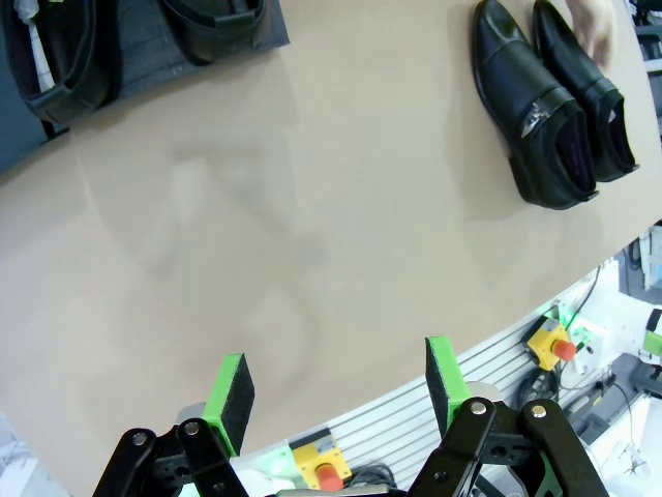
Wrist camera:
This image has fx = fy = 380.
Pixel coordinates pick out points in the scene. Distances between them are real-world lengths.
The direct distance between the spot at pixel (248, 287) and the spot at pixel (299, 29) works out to 26.7 cm.
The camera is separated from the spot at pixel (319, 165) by 36.6 cm.
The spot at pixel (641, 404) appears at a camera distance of 79.6 cm.
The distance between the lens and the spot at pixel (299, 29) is 33.3 cm.
